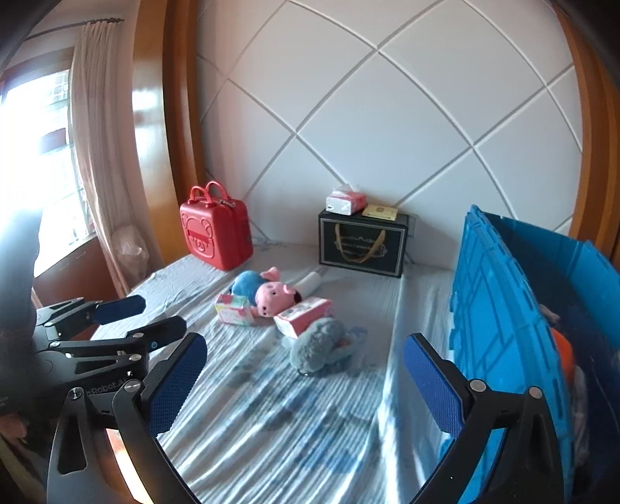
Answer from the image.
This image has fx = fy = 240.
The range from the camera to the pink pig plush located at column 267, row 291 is 584 mm.
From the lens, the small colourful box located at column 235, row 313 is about 574 mm away.
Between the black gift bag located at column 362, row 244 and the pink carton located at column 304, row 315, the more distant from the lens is the black gift bag.
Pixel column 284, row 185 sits 904 mm from the camera.
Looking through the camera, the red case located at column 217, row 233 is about 738 mm away.
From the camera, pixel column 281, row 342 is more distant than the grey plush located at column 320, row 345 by 89 mm.
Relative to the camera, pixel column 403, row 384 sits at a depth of 407 mm.
